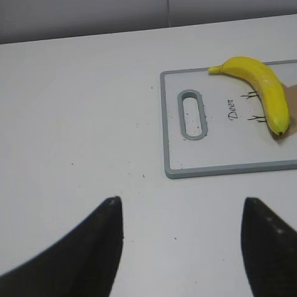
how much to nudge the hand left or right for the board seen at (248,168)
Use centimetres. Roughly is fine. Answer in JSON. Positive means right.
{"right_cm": 9}
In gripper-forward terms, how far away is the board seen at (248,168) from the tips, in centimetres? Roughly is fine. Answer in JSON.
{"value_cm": 27}
